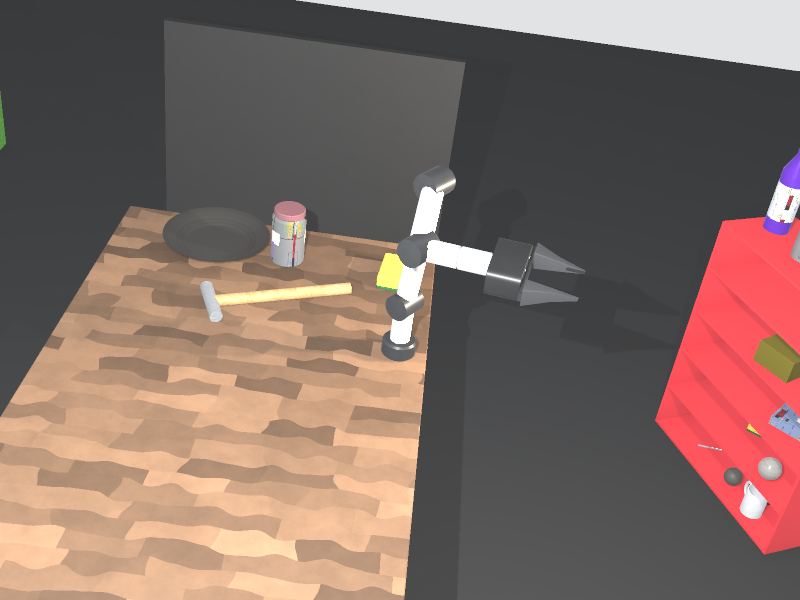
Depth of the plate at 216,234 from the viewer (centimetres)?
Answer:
Approx. 231 centimetres.
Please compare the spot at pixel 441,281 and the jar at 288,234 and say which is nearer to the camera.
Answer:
The jar at 288,234.
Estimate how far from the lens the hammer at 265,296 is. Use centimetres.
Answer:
Approx. 210 centimetres.
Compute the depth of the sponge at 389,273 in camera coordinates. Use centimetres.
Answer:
Approx. 221 centimetres.
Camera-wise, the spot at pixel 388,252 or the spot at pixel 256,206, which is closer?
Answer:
The spot at pixel 388,252.
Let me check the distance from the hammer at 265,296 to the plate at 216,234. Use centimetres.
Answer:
Approx. 29 centimetres.
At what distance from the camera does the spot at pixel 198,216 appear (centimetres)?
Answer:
Approx. 234 centimetres.
